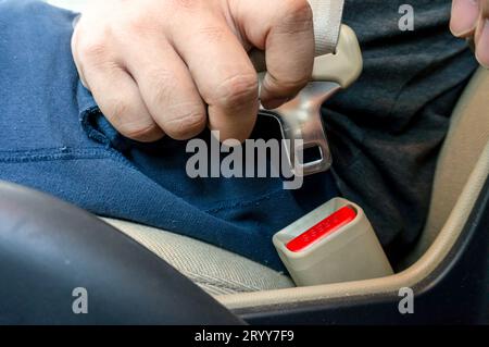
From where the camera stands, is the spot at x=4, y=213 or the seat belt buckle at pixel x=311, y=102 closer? The spot at x=4, y=213
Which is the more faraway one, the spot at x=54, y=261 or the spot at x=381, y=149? The spot at x=381, y=149
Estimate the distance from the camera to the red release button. About 40.8 cm
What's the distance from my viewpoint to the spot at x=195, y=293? About 30.0 cm
